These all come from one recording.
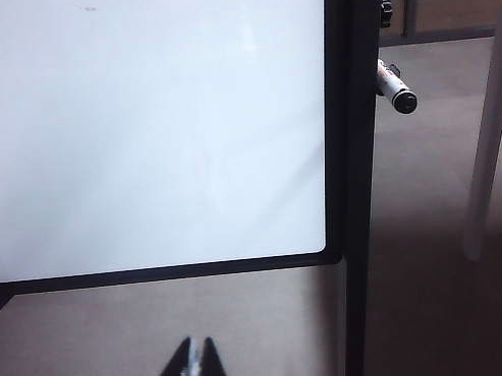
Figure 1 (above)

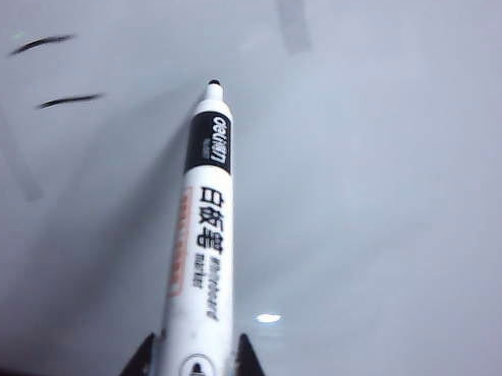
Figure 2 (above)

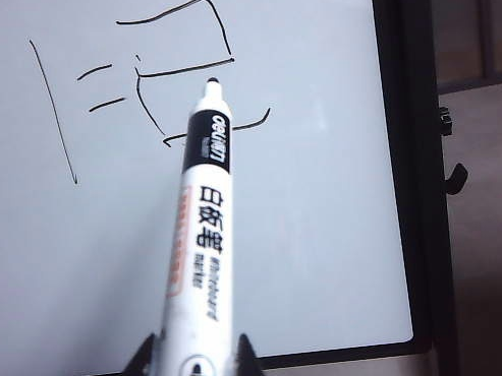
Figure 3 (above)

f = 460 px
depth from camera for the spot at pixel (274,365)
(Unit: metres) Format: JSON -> {"estimate_m": 0.50}
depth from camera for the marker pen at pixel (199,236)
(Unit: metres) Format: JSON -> {"estimate_m": 0.11}
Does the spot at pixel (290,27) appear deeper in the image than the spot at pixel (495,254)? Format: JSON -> {"estimate": false}
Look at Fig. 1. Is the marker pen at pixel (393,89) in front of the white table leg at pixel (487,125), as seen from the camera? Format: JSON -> {"estimate": true}
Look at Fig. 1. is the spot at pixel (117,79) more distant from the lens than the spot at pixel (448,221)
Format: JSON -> {"estimate": false}
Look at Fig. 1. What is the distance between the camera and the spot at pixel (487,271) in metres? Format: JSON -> {"estimate_m": 1.37}
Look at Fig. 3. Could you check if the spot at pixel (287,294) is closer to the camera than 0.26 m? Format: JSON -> {"estimate": false}
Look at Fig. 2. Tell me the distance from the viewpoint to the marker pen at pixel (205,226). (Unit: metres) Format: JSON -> {"estimate_m": 0.11}
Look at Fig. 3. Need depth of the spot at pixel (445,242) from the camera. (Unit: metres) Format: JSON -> {"estimate_m": 0.41}
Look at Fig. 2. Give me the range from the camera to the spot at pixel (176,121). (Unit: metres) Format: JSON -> {"estimate_m": 0.21}
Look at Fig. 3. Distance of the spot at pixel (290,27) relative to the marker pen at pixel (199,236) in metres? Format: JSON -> {"estimate_m": 0.28}
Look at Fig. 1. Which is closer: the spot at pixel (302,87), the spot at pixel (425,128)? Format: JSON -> {"estimate": "spot at pixel (302,87)"}
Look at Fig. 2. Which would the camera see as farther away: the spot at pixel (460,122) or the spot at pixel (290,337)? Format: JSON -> {"estimate": "spot at pixel (290,337)"}
